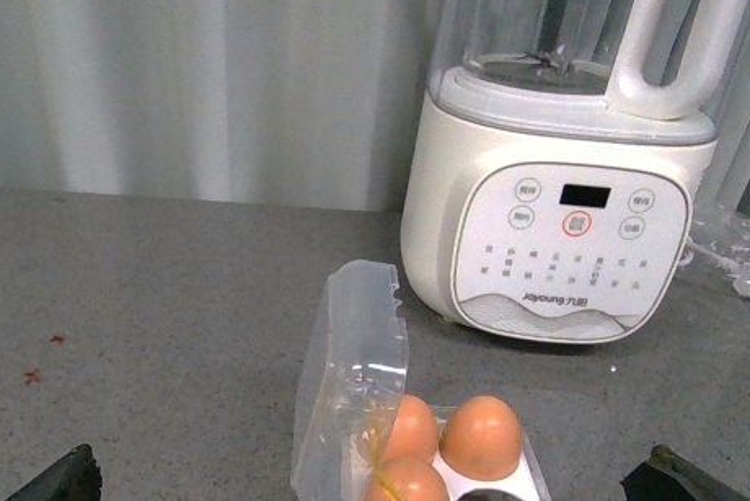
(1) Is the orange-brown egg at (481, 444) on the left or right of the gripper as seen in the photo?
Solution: Right
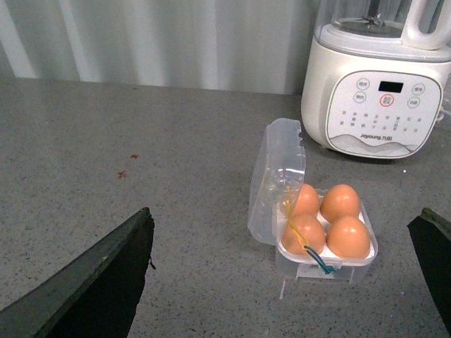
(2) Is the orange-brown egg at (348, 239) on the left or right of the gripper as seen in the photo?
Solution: Right
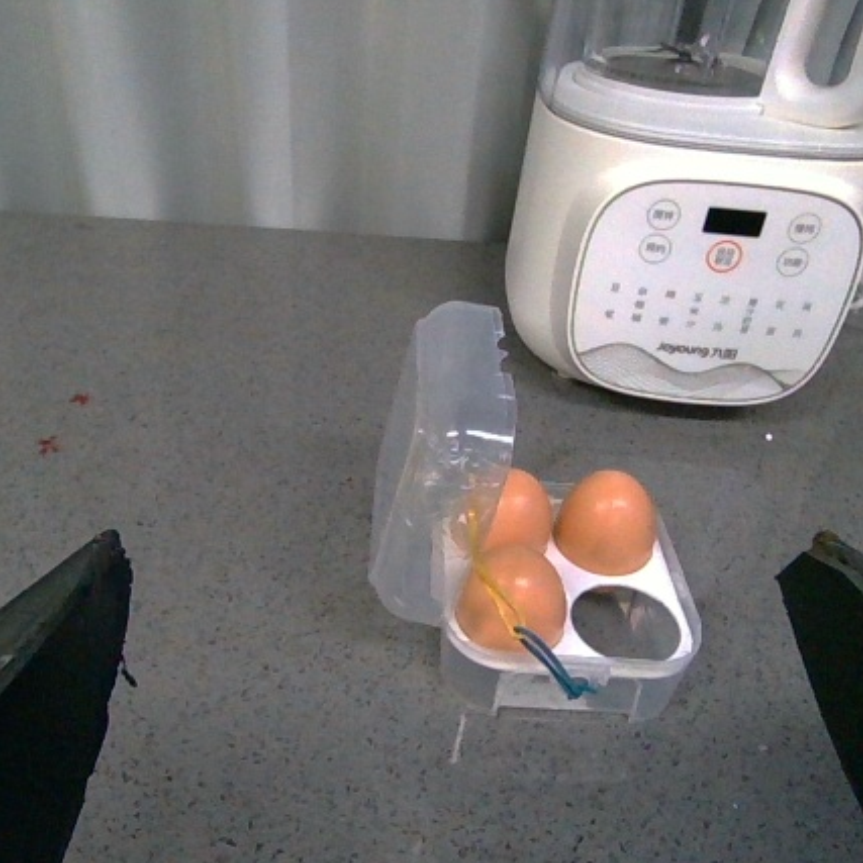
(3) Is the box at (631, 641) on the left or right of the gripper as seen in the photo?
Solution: Right
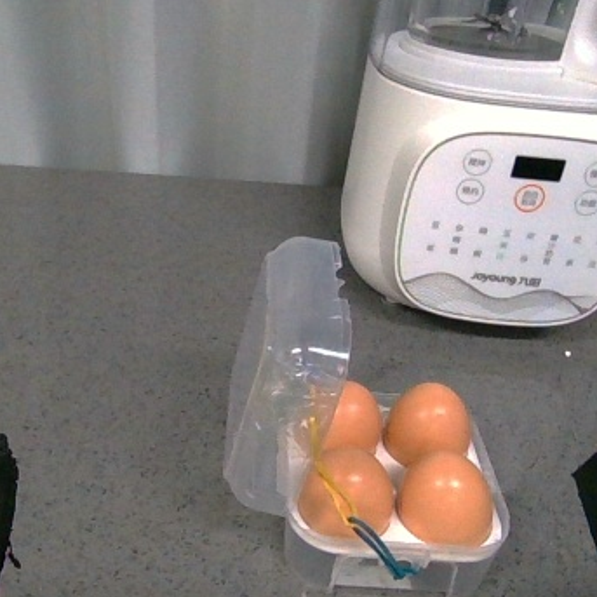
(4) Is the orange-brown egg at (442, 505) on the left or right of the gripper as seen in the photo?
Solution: Right
